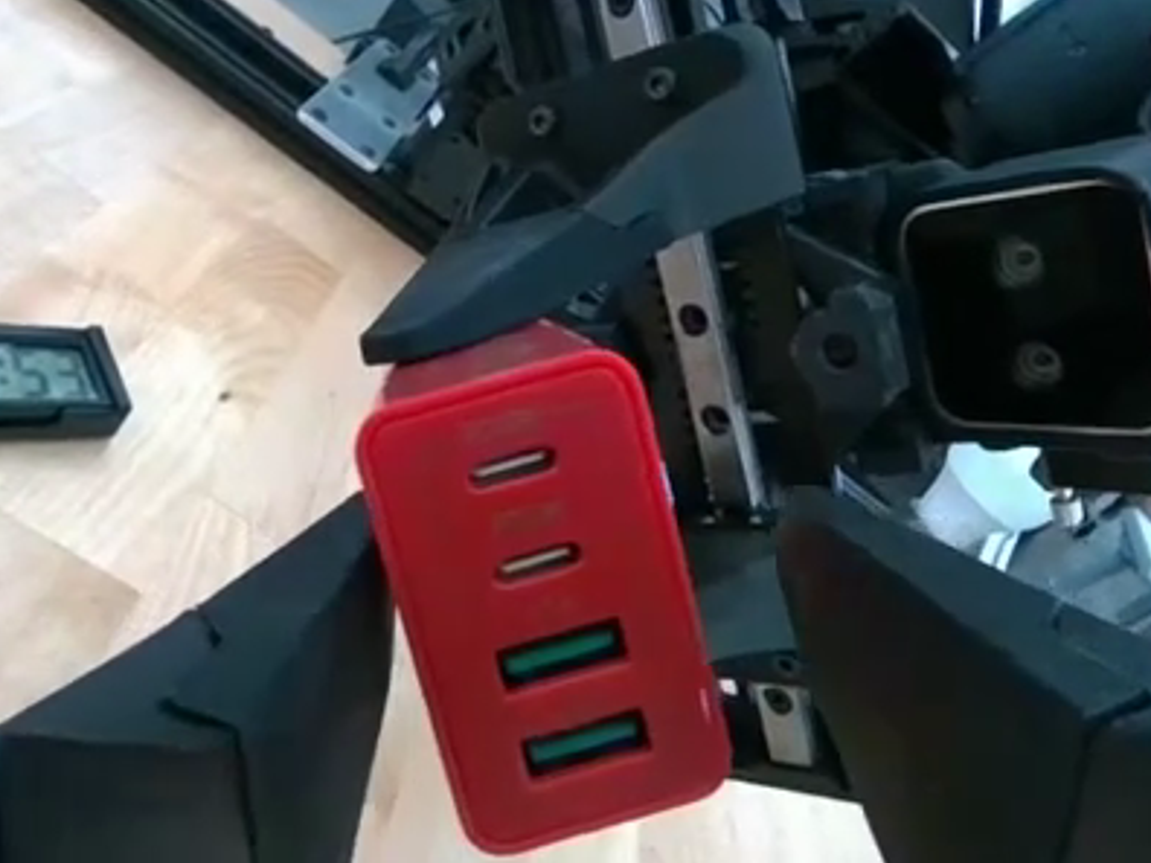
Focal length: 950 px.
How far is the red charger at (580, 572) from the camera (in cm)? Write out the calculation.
True span ≈ 2.7 cm
Edges: (405, 624), (681, 543)
Apparent span = √((681 - 405)² + (624 - 543)²) = 288 px
Distance = focal length · true span / apparent span = 950 · 2.7 / 288 = 8.9 cm
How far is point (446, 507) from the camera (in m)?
0.089
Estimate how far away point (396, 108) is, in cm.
55.3
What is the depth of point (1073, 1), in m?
0.201
